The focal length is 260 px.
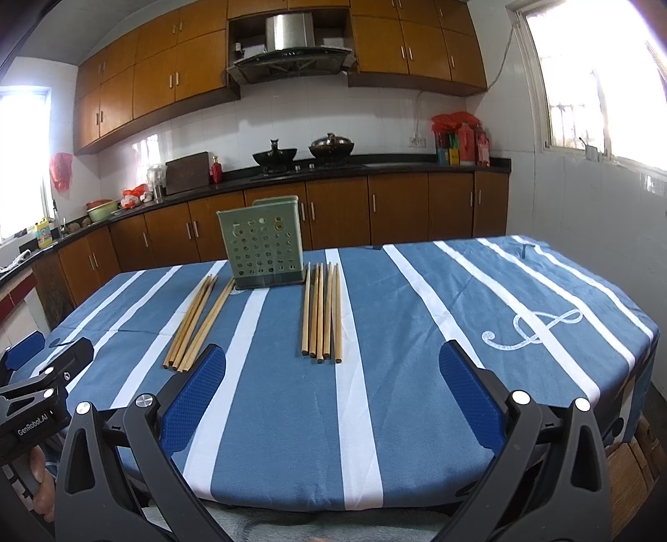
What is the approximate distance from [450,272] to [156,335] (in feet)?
1.675

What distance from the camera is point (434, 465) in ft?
0.475

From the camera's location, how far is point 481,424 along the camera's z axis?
2.52 inches

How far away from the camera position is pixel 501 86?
1315 millimetres

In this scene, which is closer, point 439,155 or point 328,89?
point 328,89

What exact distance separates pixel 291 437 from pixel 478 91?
2.573 meters

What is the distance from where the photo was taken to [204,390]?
8.5 centimetres

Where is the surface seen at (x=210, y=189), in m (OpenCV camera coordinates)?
(-0.795, -0.525, 1.478)

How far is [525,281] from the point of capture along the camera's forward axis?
37.8 cm

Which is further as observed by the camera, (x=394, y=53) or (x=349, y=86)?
(x=349, y=86)

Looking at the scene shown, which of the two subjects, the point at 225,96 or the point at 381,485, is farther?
the point at 225,96

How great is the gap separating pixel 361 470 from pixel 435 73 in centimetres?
223.7

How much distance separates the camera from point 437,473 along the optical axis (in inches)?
5.42

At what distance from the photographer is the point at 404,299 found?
1.226ft

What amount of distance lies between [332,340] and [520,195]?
1991mm

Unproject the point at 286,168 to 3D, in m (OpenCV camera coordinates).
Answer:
(-0.324, -0.708, 1.669)

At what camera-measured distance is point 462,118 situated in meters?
1.716
